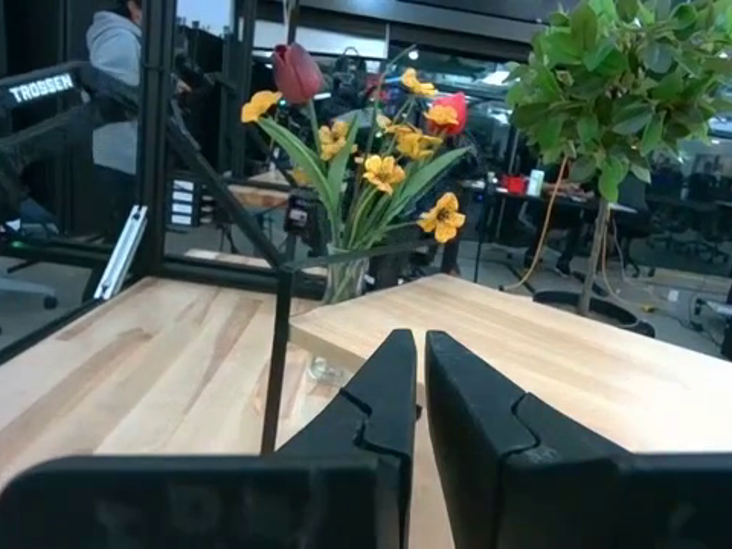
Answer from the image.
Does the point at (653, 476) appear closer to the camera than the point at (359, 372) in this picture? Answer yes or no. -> Yes.
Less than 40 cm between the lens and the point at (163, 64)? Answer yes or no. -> No.
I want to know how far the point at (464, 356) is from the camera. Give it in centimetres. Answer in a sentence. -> The point at (464, 356) is at a depth of 8.9 cm.
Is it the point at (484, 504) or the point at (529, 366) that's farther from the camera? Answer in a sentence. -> Seen from the camera, of the point at (484, 504) and the point at (529, 366) the further one is the point at (529, 366).
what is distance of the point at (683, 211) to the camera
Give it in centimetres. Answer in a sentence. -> The estimated depth of the point at (683, 211) from the camera is 430.8 cm.
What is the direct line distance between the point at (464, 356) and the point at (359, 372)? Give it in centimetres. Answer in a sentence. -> The actual distance between the point at (464, 356) and the point at (359, 372) is close to 2.0 cm.
